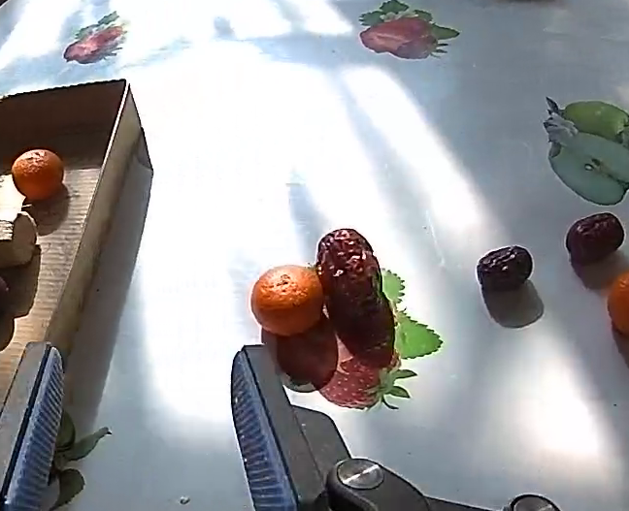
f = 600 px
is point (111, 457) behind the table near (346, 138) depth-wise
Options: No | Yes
No

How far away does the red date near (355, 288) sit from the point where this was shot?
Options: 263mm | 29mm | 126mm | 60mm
263mm

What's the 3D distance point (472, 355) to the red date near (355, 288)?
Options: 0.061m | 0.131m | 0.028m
0.061m

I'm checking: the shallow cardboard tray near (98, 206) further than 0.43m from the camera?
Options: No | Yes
No

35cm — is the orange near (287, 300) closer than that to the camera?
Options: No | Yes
Yes

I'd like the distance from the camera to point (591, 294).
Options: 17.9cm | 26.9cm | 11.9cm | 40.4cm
26.9cm

